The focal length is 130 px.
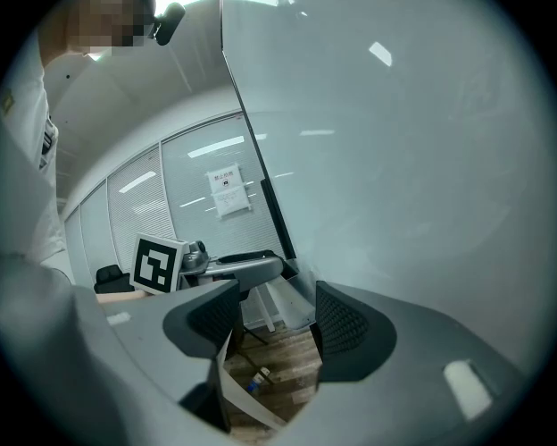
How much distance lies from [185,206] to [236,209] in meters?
0.54

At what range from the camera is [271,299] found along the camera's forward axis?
128.7 cm

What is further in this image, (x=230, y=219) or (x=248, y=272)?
(x=230, y=219)

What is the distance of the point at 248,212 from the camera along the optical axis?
1244mm

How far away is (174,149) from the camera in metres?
1.15

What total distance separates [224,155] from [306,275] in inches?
54.82

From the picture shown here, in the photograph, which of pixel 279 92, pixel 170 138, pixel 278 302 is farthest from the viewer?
pixel 170 138

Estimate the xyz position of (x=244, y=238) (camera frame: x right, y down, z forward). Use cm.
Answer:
(-32.3, 14.4, 124.2)

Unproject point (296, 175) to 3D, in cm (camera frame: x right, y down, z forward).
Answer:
(2.0, -5.2, 14.3)

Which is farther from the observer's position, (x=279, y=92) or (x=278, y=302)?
(x=278, y=302)

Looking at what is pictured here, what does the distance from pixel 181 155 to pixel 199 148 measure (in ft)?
0.71

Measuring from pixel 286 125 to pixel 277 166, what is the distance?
0.07m

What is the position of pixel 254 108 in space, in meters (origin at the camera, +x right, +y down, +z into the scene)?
(-0.040, -0.196, 0.187)

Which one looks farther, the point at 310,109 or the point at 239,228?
the point at 239,228

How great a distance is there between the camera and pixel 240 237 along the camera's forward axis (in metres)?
1.24

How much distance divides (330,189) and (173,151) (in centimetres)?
175.4

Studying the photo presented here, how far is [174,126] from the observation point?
3.706 feet

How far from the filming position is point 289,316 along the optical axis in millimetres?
182

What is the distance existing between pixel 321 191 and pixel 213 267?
14.8cm

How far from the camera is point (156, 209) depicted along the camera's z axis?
1138 millimetres

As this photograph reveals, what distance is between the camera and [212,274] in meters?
0.14

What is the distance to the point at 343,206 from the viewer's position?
9.1cm

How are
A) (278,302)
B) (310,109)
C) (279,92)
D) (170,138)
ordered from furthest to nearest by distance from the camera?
(170,138), (278,302), (279,92), (310,109)
